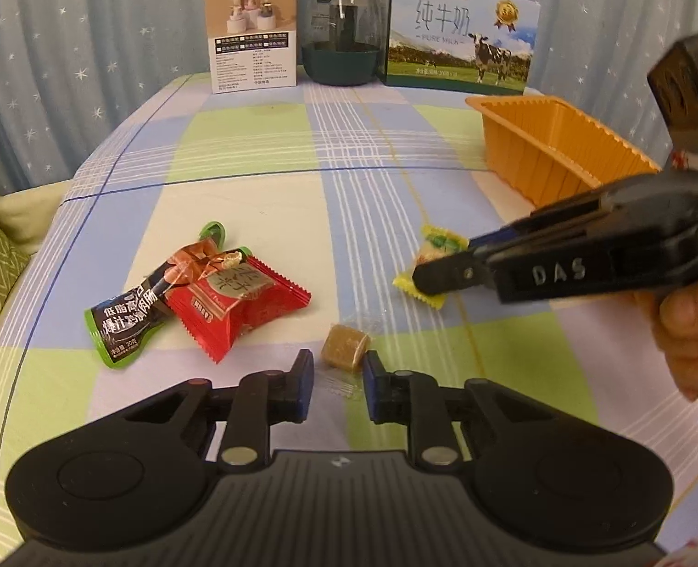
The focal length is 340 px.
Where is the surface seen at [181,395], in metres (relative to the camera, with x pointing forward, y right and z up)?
(0.084, -0.046, -0.031)

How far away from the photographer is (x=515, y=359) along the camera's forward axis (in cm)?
18.4

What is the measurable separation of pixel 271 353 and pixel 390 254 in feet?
0.347

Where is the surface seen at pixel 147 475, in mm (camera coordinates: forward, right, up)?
(48, -37, -36)

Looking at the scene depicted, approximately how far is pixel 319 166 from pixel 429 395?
0.260 m

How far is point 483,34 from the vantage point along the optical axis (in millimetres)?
422

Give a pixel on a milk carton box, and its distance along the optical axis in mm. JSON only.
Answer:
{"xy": [461, 37], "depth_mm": 427}

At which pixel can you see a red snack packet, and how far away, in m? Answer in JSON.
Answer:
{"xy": [238, 305], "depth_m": 0.160}

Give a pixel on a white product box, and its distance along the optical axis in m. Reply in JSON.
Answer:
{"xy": [252, 39], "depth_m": 0.393}

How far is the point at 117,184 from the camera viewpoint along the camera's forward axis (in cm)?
27.7

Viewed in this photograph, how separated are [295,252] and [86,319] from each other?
144 mm

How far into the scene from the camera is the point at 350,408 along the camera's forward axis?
16.2 centimetres

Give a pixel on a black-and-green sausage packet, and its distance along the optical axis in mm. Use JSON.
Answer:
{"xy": [128, 324], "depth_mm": 163}

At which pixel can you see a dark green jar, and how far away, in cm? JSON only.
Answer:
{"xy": [342, 35], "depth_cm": 41.1}

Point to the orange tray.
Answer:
(550, 149)

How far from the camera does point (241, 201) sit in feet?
0.864

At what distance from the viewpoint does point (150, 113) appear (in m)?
0.398

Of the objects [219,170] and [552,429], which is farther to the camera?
[219,170]

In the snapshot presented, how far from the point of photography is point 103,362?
0.162m

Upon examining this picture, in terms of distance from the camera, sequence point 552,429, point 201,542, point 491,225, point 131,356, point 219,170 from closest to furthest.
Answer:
point 201,542 → point 552,429 → point 131,356 → point 491,225 → point 219,170

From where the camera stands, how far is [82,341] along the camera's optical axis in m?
0.168

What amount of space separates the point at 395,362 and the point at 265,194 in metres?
0.174

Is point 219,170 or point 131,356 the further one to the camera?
point 219,170
